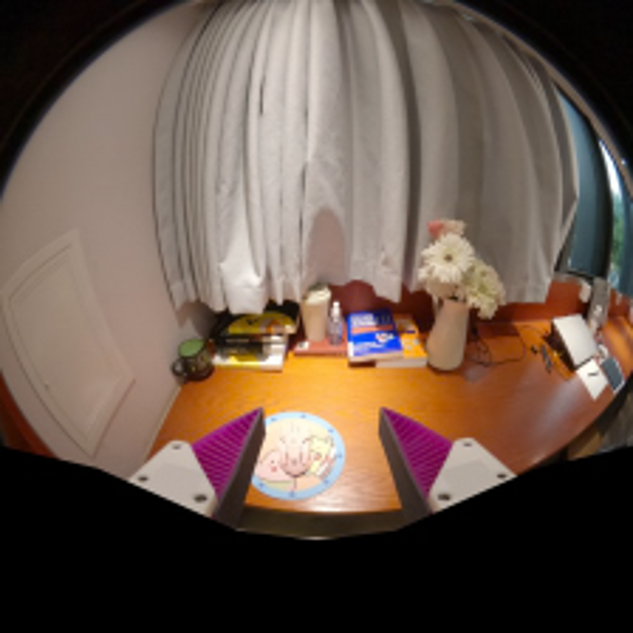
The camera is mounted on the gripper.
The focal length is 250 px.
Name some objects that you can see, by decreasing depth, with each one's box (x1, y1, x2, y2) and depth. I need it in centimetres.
yellow book: [226, 311, 297, 336]; 72.5 cm
orange book: [294, 322, 348, 356]; 71.3 cm
blue book: [348, 308, 404, 362]; 69.8 cm
clear plastic bottle: [328, 302, 342, 345]; 68.1 cm
beige cup: [300, 285, 331, 342]; 66.1 cm
yellow book: [376, 314, 427, 367]; 65.6 cm
green mug: [172, 339, 215, 381]; 59.7 cm
white flower vase: [427, 300, 469, 370]; 59.5 cm
white flower: [418, 266, 458, 300]; 50.3 cm
white flower: [444, 220, 466, 235]; 46.7 cm
white flower: [455, 260, 506, 319]; 46.3 cm
white flower: [421, 235, 475, 285]; 45.9 cm
round cartoon placemat: [252, 413, 345, 500]; 41.8 cm

